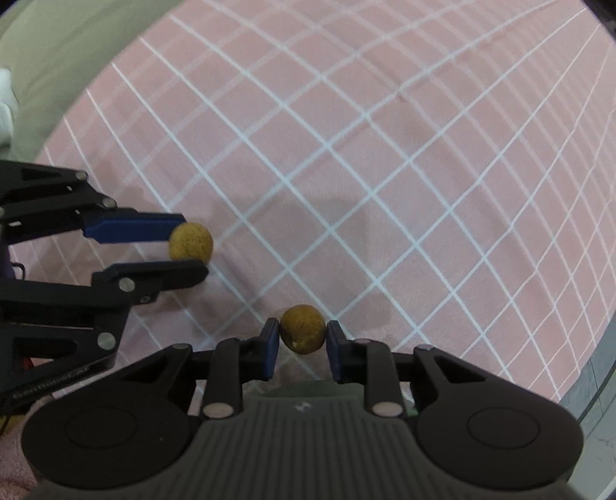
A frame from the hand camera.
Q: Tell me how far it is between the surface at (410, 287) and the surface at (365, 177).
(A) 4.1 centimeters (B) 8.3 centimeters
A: B
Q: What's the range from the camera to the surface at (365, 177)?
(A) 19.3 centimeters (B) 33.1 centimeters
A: A
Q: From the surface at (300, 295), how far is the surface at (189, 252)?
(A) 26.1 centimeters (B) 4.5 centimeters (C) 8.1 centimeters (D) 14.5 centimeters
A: C
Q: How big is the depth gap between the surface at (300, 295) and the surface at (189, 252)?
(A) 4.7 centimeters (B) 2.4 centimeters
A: A
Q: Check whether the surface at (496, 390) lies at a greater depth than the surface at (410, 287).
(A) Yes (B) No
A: B
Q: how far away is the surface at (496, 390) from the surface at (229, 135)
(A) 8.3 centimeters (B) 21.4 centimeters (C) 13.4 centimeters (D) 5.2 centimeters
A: B
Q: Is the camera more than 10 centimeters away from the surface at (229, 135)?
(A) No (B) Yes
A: B
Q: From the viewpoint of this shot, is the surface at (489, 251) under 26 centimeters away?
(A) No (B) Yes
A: B
